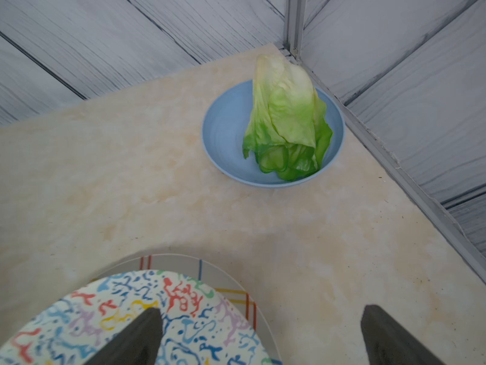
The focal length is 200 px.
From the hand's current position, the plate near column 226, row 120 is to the left.
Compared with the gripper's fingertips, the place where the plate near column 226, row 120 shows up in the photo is higher.
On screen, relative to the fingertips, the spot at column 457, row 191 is higher.
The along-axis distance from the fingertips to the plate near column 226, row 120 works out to 9.6 inches.
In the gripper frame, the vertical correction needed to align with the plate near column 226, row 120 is 1.7 inches up.
